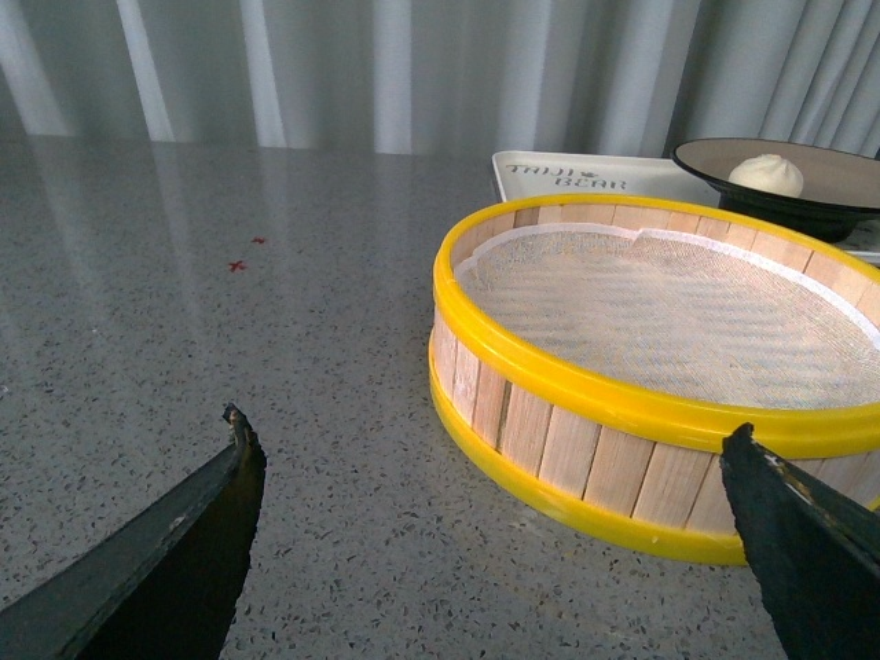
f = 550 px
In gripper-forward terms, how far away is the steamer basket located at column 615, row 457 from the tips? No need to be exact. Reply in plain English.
The approach depth from the fingertips to the steamer basket is about 7 cm.
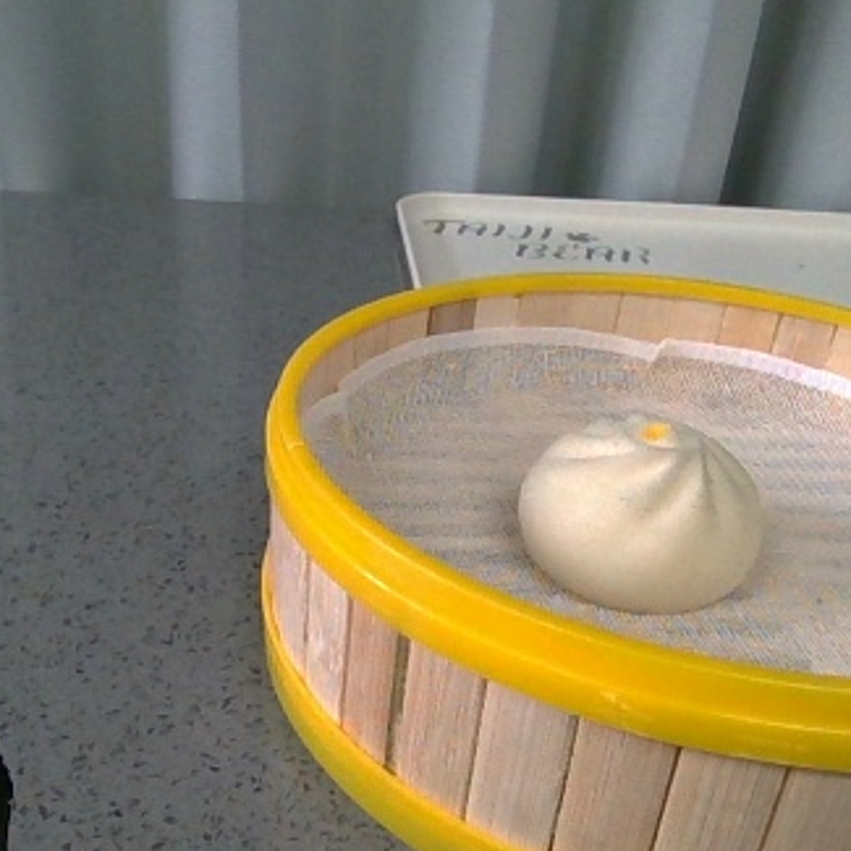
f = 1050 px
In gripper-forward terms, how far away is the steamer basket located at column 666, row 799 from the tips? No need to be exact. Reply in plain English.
The approach depth from the fingertips to the steamer basket is about 6 cm.
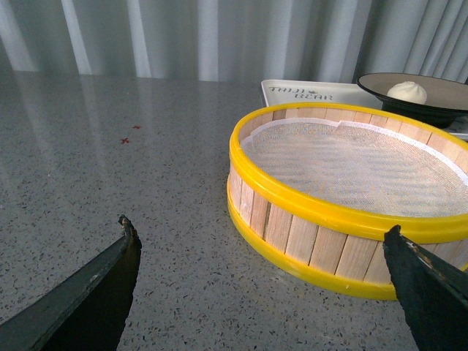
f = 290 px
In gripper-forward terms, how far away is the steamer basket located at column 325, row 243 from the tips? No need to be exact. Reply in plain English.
The approach depth from the fingertips to the steamer basket is about 7 cm.
